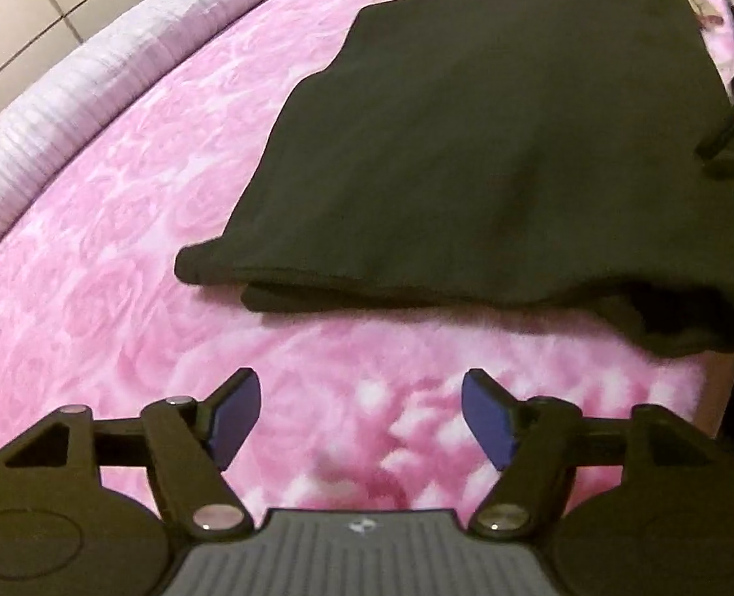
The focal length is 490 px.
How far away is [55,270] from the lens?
43.6 cm

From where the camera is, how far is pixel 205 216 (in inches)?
14.06

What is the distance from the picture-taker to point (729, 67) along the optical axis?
0.221 meters

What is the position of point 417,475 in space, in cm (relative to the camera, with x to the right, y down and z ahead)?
(1.9, 6.6, 17.3)

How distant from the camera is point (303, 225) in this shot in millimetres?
273

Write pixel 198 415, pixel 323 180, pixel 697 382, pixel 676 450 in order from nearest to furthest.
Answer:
pixel 676 450 → pixel 198 415 → pixel 697 382 → pixel 323 180

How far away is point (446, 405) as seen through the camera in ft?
0.610

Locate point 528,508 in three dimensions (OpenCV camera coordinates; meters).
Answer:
(0.023, 0.031, 0.063)

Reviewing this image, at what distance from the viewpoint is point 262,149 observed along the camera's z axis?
1.276 feet

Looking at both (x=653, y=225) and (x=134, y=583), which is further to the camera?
(x=653, y=225)

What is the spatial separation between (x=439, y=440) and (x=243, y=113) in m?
0.405

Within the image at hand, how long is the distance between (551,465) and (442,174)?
0.198 meters

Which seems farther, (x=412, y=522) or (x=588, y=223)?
(x=588, y=223)

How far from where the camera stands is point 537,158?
0.738 feet

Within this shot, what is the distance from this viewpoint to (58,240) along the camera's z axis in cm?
48.6

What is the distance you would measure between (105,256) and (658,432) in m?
0.439

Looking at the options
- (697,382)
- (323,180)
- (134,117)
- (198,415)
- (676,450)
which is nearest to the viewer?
(676,450)

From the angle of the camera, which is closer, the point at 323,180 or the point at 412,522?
the point at 412,522

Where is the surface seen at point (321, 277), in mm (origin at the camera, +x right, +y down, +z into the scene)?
(-22, -10, 236)

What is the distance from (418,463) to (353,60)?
362 millimetres

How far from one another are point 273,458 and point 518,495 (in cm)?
15.4

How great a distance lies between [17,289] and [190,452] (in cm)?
53.0

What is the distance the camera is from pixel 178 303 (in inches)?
11.78
